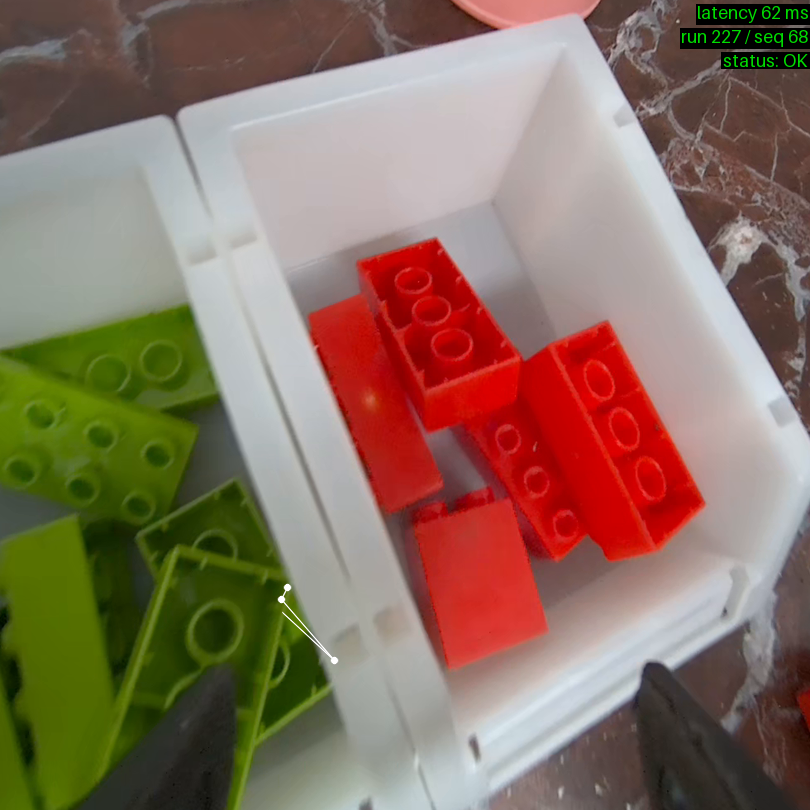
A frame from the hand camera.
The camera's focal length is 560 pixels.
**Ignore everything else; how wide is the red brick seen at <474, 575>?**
3.2 cm

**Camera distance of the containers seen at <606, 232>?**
17.5 cm

